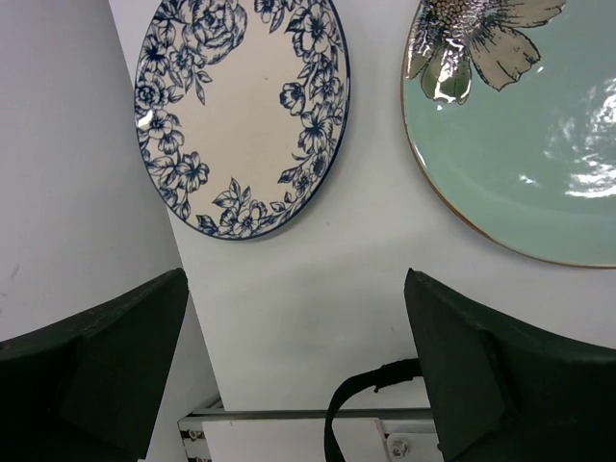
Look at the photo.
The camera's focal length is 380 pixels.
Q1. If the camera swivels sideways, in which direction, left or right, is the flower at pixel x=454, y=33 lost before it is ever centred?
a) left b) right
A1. a

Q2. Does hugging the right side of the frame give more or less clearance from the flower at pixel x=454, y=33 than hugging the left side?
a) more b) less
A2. b

